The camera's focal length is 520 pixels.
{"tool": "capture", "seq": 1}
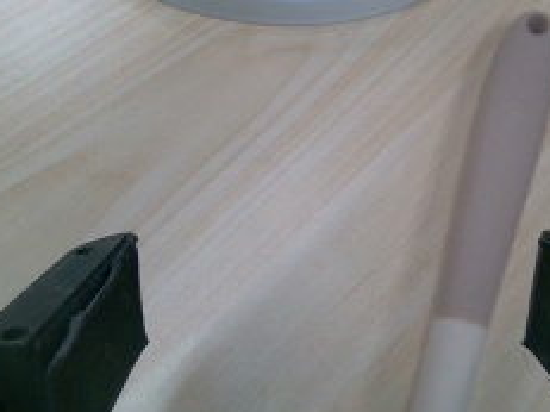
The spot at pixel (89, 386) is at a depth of 75 millimeters.
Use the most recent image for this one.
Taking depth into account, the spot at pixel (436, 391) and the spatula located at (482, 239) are 52 millimeters apart.
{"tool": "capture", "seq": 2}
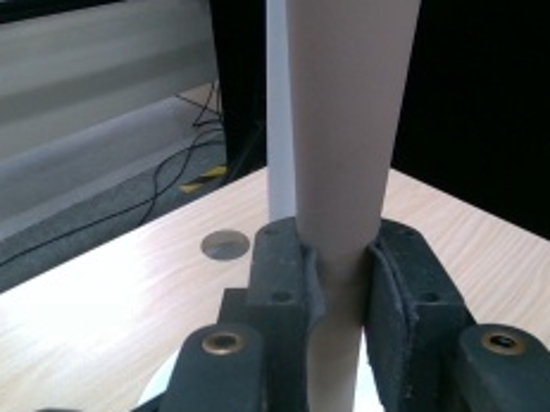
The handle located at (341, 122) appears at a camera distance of 78 millimeters.
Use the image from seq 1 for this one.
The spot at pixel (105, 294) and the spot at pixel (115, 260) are 8 millimeters apart.
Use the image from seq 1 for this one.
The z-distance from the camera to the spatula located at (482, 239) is 166 millimeters.
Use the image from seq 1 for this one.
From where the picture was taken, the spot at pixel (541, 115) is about 189 millimeters away.
